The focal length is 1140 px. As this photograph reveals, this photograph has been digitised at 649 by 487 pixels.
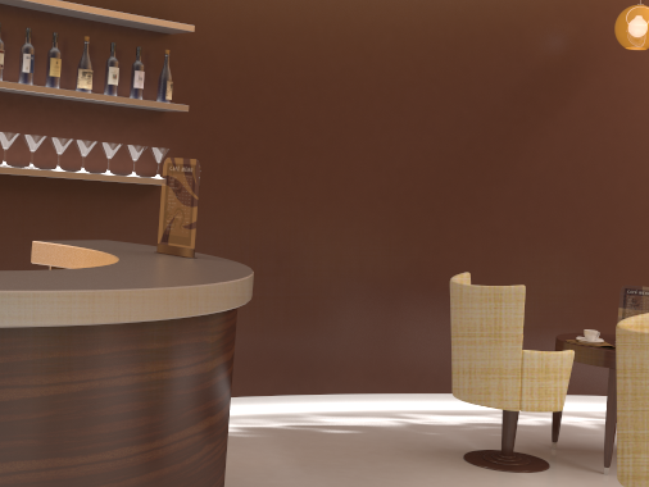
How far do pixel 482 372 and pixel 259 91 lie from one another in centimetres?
225

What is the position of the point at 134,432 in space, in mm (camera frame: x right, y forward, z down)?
(-581, 3512, 579)

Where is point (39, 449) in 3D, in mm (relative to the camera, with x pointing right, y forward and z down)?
(-802, 3248, 581)

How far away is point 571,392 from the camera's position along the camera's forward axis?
8.01 m

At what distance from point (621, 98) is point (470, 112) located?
3.87ft

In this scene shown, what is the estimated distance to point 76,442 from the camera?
10.9 ft

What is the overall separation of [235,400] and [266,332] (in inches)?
18.6

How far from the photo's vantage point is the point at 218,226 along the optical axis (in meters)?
6.88

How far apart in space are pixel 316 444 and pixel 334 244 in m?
1.45

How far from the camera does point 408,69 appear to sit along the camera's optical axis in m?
7.42

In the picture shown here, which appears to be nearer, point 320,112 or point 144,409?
point 144,409

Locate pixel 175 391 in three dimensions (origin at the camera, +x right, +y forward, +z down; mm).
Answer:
(-478, 3677, 476)

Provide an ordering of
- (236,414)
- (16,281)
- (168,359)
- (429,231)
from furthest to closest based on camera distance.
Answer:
(429,231)
(236,414)
(168,359)
(16,281)

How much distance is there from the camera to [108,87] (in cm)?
623

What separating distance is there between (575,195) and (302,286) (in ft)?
6.93

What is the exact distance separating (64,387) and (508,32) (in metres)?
5.14

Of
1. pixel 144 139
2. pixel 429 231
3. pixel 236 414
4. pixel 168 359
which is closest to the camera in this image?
pixel 168 359

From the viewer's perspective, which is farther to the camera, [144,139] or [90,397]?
[144,139]

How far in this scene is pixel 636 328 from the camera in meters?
4.72

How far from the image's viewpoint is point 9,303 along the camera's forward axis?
3098 mm

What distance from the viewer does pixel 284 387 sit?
7211mm

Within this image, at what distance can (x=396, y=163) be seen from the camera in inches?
293

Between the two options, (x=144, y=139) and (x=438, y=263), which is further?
(x=438, y=263)
